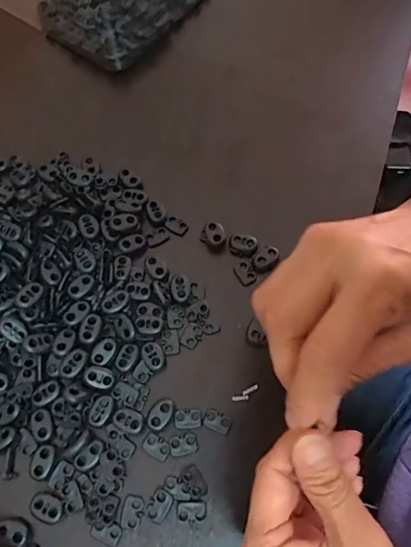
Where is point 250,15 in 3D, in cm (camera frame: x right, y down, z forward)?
(4.8, -27.6, 46.6)

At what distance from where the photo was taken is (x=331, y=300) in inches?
7.60

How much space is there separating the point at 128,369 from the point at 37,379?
6.2 centimetres

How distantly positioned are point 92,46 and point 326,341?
36.0cm

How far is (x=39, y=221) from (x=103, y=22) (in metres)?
0.204

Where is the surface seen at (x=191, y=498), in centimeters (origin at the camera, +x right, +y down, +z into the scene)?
(-0.9, 14.0, 27.1)

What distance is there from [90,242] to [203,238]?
87 mm

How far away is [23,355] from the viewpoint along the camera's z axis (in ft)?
0.985

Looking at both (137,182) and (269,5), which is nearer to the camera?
(137,182)

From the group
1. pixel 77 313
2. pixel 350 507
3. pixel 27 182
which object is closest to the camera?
pixel 350 507

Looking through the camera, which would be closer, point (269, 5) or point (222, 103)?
point (222, 103)

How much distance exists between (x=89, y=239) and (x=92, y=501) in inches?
7.09

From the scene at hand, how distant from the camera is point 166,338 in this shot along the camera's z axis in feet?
1.019

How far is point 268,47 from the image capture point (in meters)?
0.440

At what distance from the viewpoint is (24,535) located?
264mm

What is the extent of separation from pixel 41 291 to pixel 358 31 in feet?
1.256

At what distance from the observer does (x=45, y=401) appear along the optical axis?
0.292 metres

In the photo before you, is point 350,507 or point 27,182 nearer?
point 350,507

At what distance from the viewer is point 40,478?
274 mm

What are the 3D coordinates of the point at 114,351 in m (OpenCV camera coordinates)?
(-0.063, 0.055, 0.304)

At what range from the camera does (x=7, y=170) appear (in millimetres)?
368

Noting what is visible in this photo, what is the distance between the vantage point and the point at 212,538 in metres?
0.263

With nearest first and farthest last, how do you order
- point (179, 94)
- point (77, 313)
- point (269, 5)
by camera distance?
point (77, 313), point (179, 94), point (269, 5)
